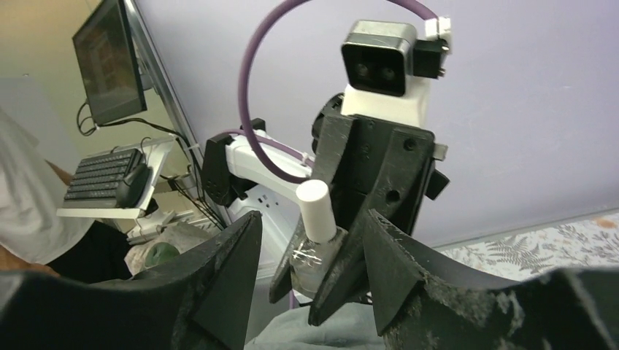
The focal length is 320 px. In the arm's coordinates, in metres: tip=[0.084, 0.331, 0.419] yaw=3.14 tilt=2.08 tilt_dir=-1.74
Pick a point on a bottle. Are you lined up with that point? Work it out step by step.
Bottle: at (314, 253)
Going straight down, the gripper lands at: (310, 217)
Error right in the picture ≈ -0.006 m
Error up in the picture ≈ 0.008 m, ignoring height (the point only appears below the landing spot because of the viewpoint)
Picture right, in the arm's axes = (cos(yaw), sin(yaw)) = (cos(3.14), sin(3.14)) = (-1.000, 0.002)
Picture up, in the arm's axes = (-sin(yaw), cos(yaw)) = (-0.002, -1.000)
Move = error right × picture right + error up × picture up = -0.006 × (-1.000, 0.002) + 0.008 × (-0.002, -1.000) = (0.006, -0.008) m
Target = tip + move = (0.084, 0.331) + (0.006, -0.008) = (0.090, 0.323) m
Distance to move = √(0.006² + (-0.008)²) = 0.010 m
Lined up (within 0.02 m)? 0.010 < 0.02, so yes
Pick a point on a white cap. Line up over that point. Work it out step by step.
White cap: at (312, 197)
Going straight down, the gripper lands at: (310, 217)
Error right in the picture ≈ 0.003 m
Error up in the picture ≈ 0.002 m
Picture right, in the arm's axes = (cos(yaw), sin(yaw)) = (cos(3.14), sin(3.14)) = (-1.000, 0.002)
Picture up, in the arm's axes = (-sin(yaw), cos(yaw)) = (-0.002, -1.000)
Move = error right × picture right + error up × picture up = 0.003 × (-1.000, 0.002) + 0.002 × (-0.002, -1.000) = (-0.003, -0.002) m
Target = tip + move = (0.084, 0.331) + (-0.003, -0.002) = (0.081, 0.329) m
Distance to move = √((-0.003)² + (-0.002)²) = 0.004 m
Lined up before moving (within 0.02 m)? 0.004 < 0.02, so yes
